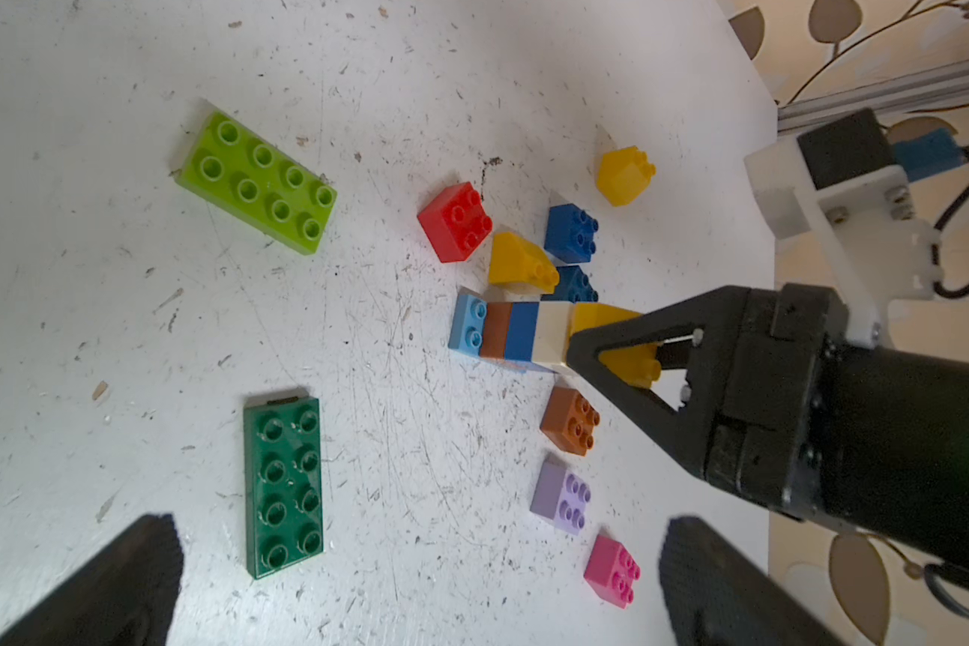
Estimate how far from the lens the lime green oblong brick located at (240, 173) is. Answer in centimetres. Just the number. 20.7
Which way is the lime green oblong brick located at (240, 173) from the fingertips, left or right, and how far, in centimetres? Just the number. Count right as positive. -7.4
